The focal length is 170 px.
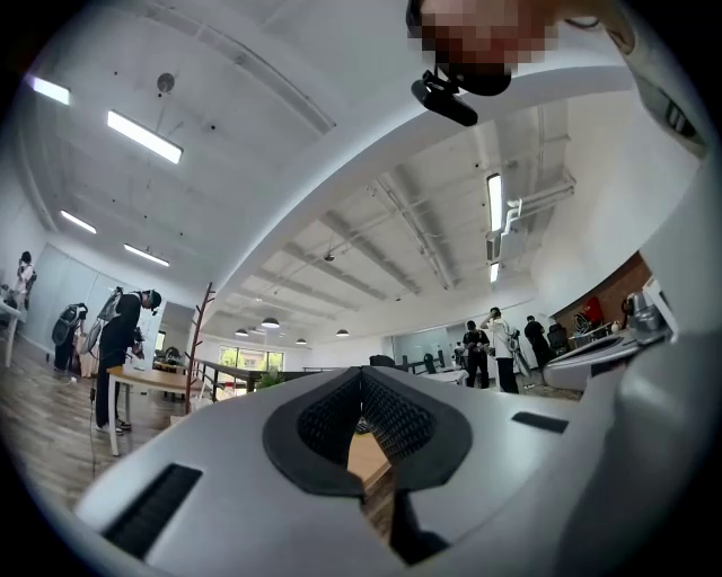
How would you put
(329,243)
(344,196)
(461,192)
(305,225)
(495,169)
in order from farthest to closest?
(329,243) > (461,192) > (495,169) > (305,225) > (344,196)

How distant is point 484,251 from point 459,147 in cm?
307.4

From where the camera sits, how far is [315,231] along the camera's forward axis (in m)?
3.61

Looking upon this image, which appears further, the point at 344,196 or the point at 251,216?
the point at 251,216

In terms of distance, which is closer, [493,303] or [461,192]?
[461,192]

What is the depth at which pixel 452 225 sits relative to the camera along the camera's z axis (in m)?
3.19

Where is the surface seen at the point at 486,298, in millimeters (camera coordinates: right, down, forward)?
(4205, 413, 4899)

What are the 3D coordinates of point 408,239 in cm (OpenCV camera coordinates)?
(112.9, -107.7, 379.4)

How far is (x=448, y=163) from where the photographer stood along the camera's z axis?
2.03 meters

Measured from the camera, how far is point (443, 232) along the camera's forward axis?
3410mm

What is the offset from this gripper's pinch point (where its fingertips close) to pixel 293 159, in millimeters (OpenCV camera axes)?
(-978, -1907, 1953)

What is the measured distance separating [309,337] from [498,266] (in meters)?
7.03

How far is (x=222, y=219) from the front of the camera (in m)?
2.82

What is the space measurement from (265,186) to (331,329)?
5.71 m

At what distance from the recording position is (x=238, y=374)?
1.05m

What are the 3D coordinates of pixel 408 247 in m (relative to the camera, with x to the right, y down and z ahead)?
(1.198, -0.948, 4.048)

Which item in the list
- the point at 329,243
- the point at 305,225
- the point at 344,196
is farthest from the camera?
the point at 329,243

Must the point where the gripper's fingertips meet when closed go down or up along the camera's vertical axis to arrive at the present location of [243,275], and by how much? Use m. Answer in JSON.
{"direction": "up", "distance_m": 0.191}

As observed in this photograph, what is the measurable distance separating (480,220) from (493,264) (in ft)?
4.30

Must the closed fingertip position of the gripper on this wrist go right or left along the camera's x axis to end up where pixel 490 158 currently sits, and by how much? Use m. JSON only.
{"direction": "right", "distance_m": 1.910}

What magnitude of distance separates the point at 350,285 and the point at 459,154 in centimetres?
452.5

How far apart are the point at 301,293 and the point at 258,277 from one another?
5.111ft

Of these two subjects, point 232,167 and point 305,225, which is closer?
point 305,225

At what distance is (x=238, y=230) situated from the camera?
124.14 inches

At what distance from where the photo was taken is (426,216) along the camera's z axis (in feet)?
9.91

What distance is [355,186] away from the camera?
106.8cm

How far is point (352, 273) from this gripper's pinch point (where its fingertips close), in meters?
5.17
